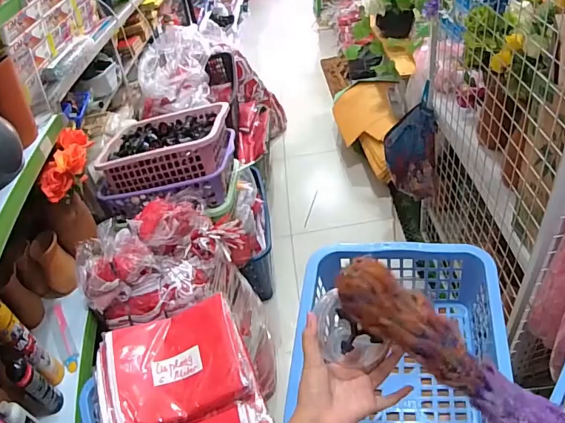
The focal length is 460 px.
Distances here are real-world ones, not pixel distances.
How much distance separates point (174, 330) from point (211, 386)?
5.65 inches

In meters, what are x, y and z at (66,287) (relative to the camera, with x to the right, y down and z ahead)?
(-0.619, 0.194, 1.153)

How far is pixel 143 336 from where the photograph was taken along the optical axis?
765mm

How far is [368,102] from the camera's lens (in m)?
2.187

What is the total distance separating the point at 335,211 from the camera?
2.193 m

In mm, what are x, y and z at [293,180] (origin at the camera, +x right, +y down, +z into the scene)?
(59, -163, 2413)

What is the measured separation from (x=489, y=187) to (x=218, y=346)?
79.7cm

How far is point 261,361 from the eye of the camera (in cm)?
143.6

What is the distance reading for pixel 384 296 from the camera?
440 mm

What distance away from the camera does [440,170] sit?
1.449m

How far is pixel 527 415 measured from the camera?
15.06 inches

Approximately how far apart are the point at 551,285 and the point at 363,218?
4.374 feet

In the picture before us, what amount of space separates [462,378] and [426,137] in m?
1.209

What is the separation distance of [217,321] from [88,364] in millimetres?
528

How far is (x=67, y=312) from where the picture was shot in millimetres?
1144

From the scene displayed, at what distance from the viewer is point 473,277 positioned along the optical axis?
720 millimetres

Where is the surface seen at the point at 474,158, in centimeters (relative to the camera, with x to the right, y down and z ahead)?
(52.5, -15.2, 117.3)
